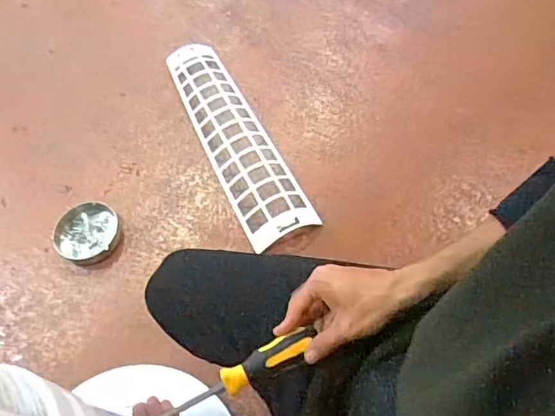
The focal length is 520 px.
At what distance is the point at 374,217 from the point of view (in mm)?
953

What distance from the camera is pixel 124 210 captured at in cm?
99.6

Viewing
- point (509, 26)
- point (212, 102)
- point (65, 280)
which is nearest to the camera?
point (65, 280)

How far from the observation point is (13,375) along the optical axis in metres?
0.407

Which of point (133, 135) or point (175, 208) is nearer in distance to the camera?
point (175, 208)

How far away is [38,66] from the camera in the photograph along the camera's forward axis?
121.4cm

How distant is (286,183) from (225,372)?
0.510 metres

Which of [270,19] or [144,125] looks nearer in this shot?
[144,125]

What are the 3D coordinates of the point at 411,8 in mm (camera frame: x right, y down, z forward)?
(313, -467, 1207)

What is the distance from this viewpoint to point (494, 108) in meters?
1.068

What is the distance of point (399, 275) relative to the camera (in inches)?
19.09

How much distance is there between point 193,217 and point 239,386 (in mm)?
518

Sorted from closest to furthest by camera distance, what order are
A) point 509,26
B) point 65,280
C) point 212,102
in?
1. point 65,280
2. point 212,102
3. point 509,26

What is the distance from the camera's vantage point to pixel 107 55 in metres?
1.225

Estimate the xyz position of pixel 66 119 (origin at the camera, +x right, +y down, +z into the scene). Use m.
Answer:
(-0.462, -0.195, 1.130)

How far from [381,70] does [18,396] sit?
957mm

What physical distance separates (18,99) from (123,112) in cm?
26.0

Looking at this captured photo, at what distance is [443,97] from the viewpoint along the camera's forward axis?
3.533 ft

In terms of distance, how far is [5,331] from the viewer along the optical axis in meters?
0.900

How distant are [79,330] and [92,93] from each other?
0.548 meters

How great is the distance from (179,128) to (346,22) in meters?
0.473

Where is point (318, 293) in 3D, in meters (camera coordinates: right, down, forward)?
(0.040, 0.082, 0.494)

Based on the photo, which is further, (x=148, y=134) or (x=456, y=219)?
(x=148, y=134)
